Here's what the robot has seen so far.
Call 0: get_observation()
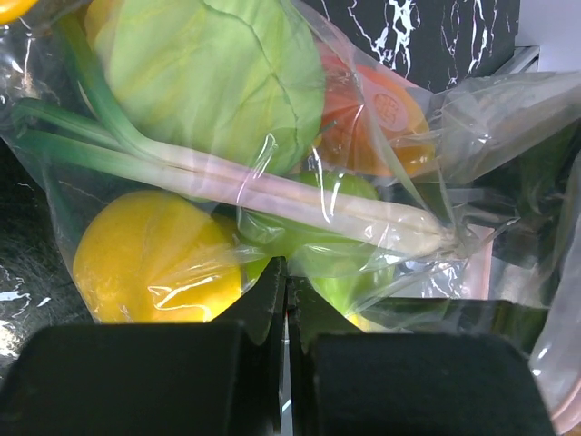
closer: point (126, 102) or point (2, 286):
Point (126, 102).
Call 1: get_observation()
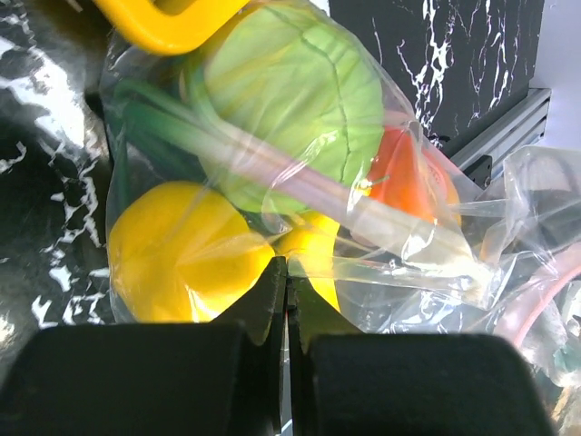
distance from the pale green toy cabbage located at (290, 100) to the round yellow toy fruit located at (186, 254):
3.0 inches.
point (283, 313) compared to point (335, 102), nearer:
Point (283, 313).
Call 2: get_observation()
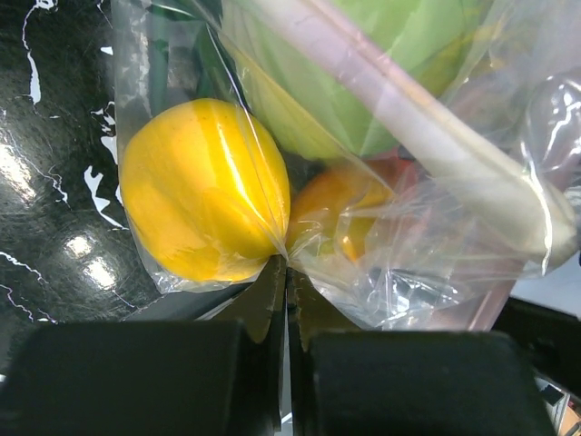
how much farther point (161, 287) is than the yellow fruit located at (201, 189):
2.9 inches.
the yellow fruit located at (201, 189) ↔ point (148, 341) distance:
3.9 inches.
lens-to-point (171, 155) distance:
5.0 inches.
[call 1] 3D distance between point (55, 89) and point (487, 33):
16.4 inches.
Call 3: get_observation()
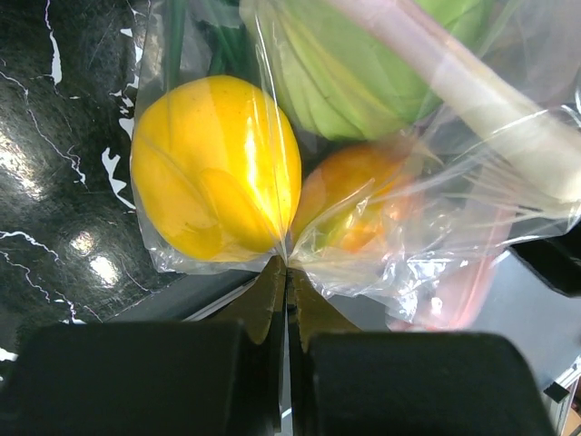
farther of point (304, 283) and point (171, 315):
Point (171, 315).
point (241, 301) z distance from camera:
3.7 inches.
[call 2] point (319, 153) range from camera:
5.8 inches.
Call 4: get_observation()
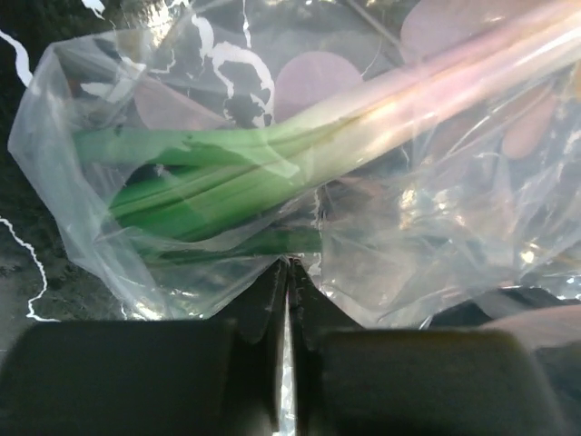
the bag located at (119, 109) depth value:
3.7 inches.
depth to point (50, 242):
4.1 inches.
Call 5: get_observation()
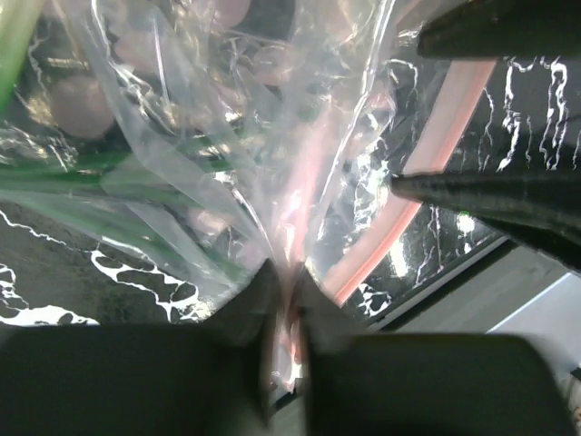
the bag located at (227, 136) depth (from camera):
7.5 inches.
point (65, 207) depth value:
6.8 inches.
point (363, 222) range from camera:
10.4 inches.
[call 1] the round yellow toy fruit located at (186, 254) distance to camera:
5.6 inches.
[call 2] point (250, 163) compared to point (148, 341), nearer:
Point (148, 341).
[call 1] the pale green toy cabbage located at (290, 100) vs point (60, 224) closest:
The pale green toy cabbage located at (290, 100).
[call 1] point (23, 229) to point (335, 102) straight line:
6.1 inches.
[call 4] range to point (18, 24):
3.1 inches.
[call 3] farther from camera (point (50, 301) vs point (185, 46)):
Point (50, 301).
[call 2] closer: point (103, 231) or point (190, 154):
Point (190, 154).
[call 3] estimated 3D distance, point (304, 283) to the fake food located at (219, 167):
2.0 inches.
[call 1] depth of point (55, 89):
6.1 inches.
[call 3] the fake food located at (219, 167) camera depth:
5.0 inches.
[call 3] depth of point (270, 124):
5.3 inches.
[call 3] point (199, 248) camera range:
5.6 inches.
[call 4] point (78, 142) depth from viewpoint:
3.6 inches.
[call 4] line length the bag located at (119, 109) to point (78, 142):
0.5 inches.
